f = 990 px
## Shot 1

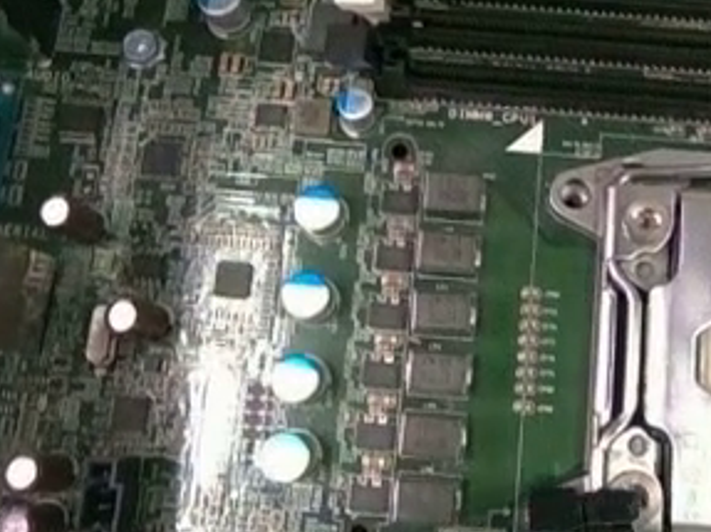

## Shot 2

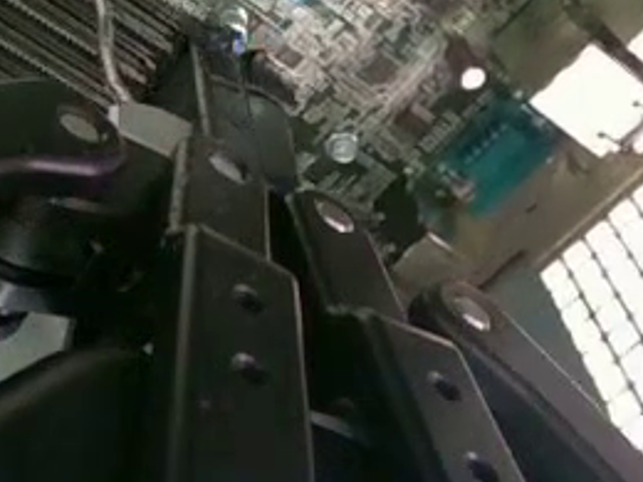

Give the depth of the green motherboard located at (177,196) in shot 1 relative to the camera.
18.3 cm.
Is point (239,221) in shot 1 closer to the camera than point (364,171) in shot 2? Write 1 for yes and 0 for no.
1
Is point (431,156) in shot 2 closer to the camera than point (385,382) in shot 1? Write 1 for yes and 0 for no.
0
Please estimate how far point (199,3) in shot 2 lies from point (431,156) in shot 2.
6.9 cm.
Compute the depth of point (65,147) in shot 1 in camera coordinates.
18.7 cm.
